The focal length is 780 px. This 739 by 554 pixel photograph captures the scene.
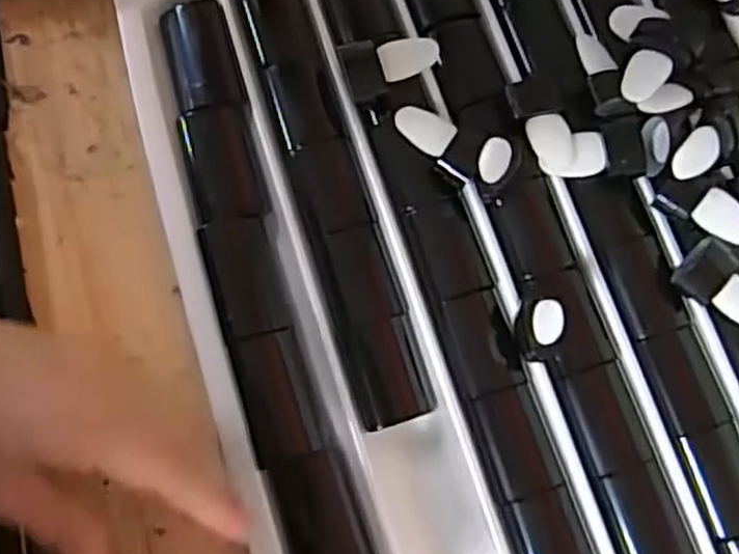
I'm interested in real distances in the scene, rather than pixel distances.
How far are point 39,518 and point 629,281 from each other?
0.283 meters

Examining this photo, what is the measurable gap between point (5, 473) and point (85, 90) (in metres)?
0.202

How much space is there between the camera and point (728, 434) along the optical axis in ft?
1.236

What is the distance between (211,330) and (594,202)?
0.200 meters

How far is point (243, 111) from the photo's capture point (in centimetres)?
38.4

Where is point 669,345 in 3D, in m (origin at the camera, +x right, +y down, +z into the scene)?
(0.144, 0.032, 0.386)

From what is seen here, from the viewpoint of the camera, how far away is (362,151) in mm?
380

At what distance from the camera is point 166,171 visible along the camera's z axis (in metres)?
0.383

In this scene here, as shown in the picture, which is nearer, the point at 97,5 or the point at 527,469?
the point at 527,469

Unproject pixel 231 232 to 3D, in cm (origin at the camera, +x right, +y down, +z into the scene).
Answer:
(-6.6, -2.2, 37.1)

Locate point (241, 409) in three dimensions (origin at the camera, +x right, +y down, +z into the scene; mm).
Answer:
(-59, 59, 362)

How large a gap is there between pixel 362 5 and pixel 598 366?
217 mm

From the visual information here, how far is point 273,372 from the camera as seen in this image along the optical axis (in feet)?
1.184

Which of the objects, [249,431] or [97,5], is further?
[97,5]

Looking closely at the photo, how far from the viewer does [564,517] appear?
0.359m

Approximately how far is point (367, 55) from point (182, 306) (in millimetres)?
154

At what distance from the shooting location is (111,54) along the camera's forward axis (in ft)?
1.302

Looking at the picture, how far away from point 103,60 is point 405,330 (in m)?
0.210

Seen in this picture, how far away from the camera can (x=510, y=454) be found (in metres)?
0.365

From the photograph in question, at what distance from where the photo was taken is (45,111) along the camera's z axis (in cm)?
38.6
